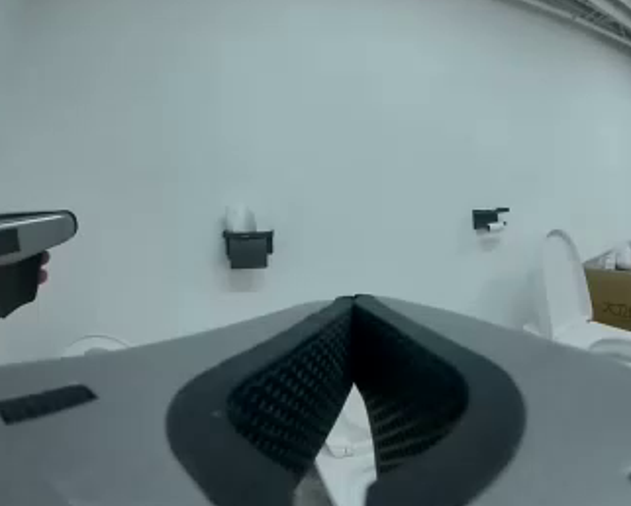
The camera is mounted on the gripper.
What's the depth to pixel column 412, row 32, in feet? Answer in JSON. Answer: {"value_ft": 4.0}
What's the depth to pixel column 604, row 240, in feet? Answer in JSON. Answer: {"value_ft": 5.6}
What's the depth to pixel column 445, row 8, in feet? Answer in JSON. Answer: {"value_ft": 4.1}
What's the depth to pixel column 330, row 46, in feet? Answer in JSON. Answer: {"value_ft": 3.8}
